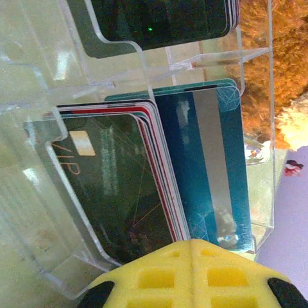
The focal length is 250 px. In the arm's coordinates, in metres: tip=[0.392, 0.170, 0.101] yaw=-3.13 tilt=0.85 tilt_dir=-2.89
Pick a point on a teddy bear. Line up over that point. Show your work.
Teddy bear: at (287, 70)
Where the gripper would land: (78, 191)
Error right in the image ≈ 0.147 m
Error up in the image ≈ 0.071 m
Image right, in the arm's axes = (cos(yaw), sin(yaw)) = (cos(-3.13), sin(-3.13)) = (-1.000, -0.012)
Image up, in the arm's axes = (-sin(yaw), cos(yaw)) = (0.012, -1.000)
Move = error right × image right + error up × image up = 0.147 × (-1.000, -0.012) + 0.071 × (0.012, -1.000) = (-0.146, -0.073) m
Goal = tip + move = (0.392, 0.170) + (-0.146, -0.073) = (0.246, 0.097) m
Length of the move = √((-0.146)² + (-0.073)²) = 0.163 m
Lined up to begin with (within 0.02 m)? 0.163 ≥ 0.02, so no
